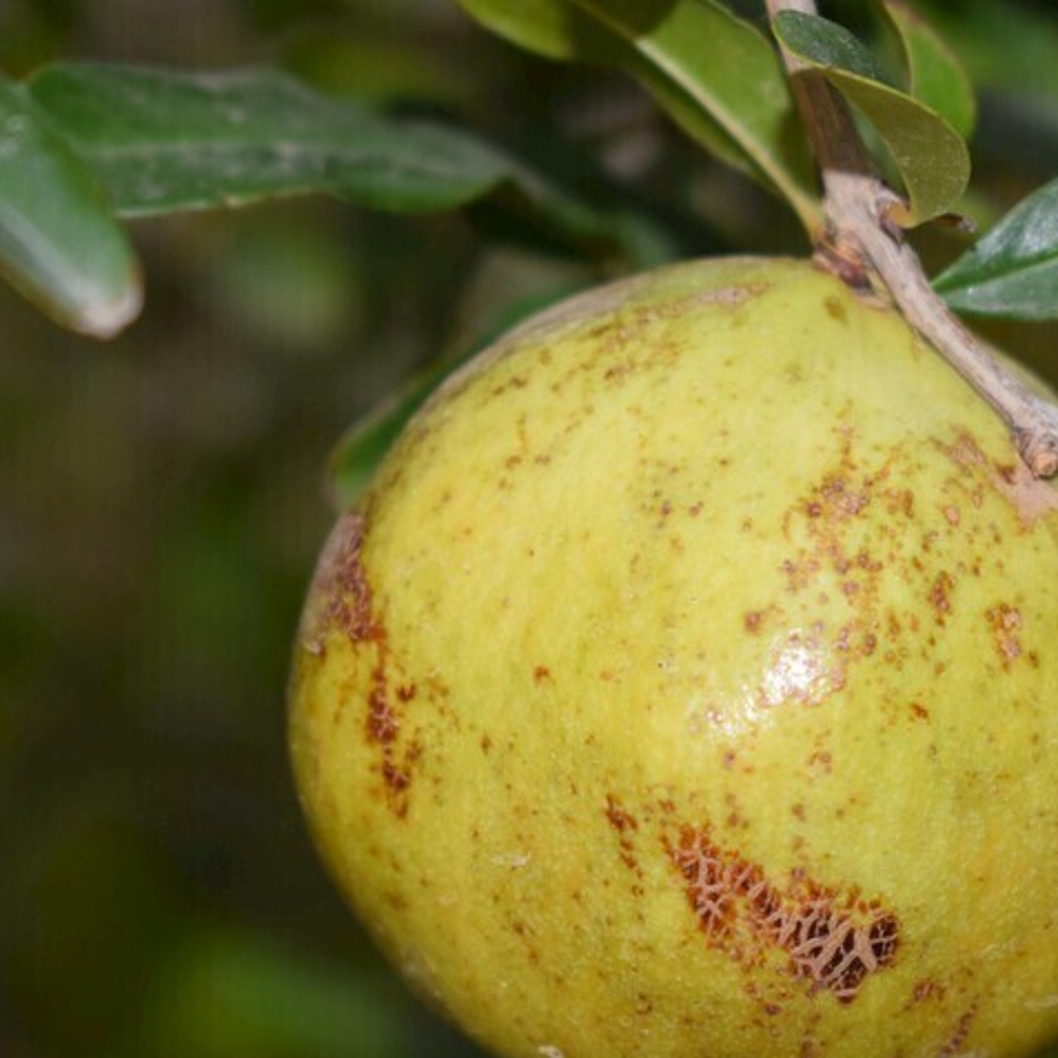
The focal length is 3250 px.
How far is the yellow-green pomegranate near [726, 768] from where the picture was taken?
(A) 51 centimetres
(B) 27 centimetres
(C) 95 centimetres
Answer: (B)
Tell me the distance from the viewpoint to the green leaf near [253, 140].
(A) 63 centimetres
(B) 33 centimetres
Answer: (B)
